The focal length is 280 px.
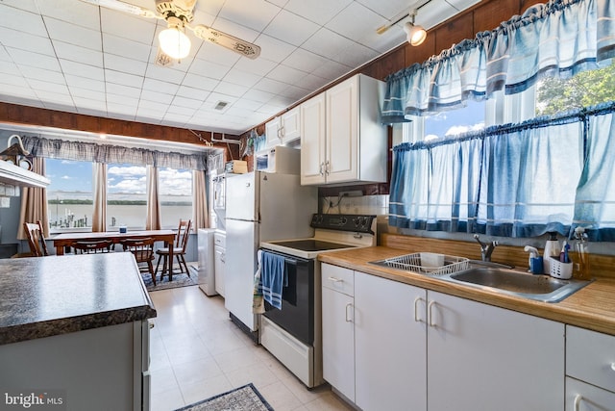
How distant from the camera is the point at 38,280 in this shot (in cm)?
114

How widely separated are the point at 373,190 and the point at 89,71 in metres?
2.91

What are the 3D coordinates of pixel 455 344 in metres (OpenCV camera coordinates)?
(0.62, 0.58, 1.17)

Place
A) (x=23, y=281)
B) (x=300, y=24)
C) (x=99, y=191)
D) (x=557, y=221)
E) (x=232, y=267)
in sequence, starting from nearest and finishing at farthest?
1. (x=23, y=281)
2. (x=557, y=221)
3. (x=300, y=24)
4. (x=232, y=267)
5. (x=99, y=191)

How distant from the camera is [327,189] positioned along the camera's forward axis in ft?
9.33

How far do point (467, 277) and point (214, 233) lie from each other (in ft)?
10.4

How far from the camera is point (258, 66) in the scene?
257 cm

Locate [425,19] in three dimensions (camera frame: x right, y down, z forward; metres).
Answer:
(0.81, -1.27, 1.91)

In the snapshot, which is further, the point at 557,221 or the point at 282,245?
the point at 282,245

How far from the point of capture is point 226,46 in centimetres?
174

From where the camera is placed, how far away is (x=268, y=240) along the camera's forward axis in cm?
252

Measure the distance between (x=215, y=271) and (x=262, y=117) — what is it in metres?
2.26

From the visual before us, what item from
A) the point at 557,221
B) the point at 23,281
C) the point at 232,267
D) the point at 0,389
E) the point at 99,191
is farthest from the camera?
the point at 99,191

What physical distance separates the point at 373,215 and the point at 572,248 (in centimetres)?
125

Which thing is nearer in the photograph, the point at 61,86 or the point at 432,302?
the point at 432,302

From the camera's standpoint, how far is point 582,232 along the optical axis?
4.12 ft

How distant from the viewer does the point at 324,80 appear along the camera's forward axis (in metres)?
2.83

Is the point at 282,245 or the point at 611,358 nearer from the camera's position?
the point at 611,358

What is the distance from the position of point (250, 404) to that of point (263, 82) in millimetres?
2763

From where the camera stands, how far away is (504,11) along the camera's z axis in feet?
5.34

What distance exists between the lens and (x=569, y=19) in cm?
135

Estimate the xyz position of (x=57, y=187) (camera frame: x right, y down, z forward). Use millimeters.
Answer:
(-4396, -321, 4887)

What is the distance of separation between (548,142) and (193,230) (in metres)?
5.78
